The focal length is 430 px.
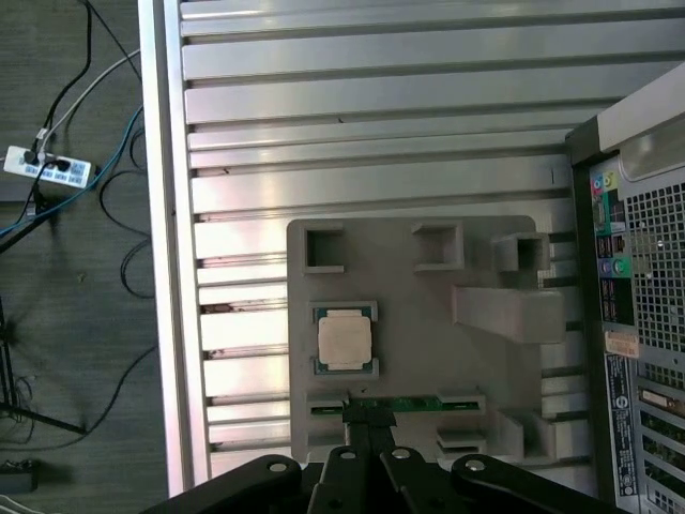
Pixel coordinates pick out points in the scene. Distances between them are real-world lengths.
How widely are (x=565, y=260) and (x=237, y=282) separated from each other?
29.2 centimetres

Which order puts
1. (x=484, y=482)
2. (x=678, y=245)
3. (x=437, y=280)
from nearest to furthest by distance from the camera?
(x=484, y=482)
(x=678, y=245)
(x=437, y=280)

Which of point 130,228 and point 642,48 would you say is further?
point 130,228

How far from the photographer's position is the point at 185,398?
368 mm

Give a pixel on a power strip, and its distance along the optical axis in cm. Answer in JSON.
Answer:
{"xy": [43, 167], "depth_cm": 115.4}

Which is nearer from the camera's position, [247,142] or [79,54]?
[247,142]

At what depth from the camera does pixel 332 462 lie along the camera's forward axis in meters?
0.105

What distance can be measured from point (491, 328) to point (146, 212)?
1134mm

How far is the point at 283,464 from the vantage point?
0.347 feet

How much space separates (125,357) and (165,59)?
101.8 centimetres

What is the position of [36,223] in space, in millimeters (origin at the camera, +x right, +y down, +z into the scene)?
(-828, -109, 1143)

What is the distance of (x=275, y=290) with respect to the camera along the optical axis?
1.211ft

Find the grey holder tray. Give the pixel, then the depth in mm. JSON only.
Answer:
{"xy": [428, 354], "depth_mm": 364}

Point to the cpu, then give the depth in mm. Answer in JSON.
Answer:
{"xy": [345, 341], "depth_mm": 347}

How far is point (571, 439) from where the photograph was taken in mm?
372

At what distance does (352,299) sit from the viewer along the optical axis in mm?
363

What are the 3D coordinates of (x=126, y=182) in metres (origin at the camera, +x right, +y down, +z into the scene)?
(-0.602, -0.227, 1.186)

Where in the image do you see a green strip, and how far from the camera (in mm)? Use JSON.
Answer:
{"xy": [412, 403], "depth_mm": 352}

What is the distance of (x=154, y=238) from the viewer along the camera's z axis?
367 millimetres

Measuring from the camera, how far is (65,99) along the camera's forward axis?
1195 mm

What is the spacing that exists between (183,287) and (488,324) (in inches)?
9.85
